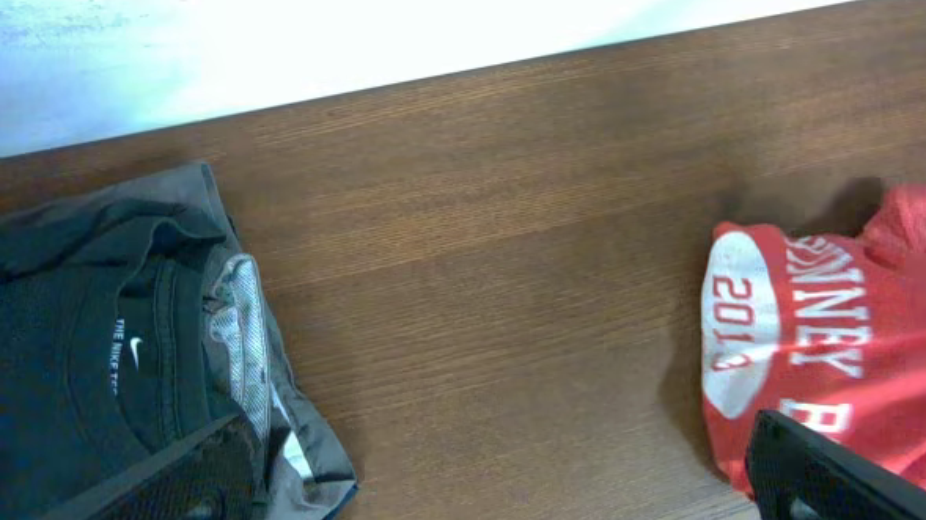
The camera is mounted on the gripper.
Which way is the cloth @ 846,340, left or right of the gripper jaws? right
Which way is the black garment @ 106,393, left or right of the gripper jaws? left
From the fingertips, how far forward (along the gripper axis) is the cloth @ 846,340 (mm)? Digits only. 224
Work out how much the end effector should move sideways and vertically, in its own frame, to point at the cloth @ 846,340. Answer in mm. right 240; down 134
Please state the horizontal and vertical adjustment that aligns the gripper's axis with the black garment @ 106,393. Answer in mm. left 227; down 123
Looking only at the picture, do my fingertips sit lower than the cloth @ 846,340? yes
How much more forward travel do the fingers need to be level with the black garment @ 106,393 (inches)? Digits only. 6.0
